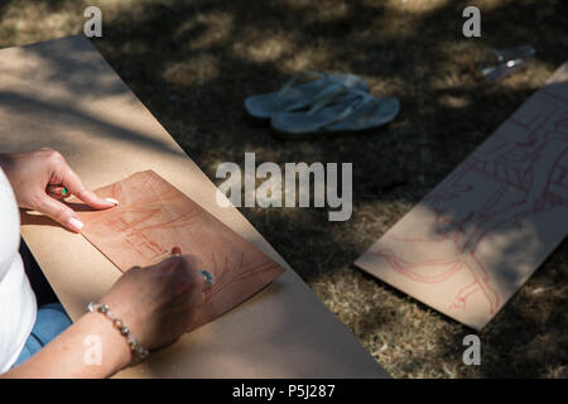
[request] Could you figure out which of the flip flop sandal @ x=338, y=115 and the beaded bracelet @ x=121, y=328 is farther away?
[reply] The flip flop sandal
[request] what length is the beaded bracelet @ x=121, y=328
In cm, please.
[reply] Approximately 6.2 centimetres
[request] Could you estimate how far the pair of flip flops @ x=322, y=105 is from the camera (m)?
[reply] Approximately 1.684 metres
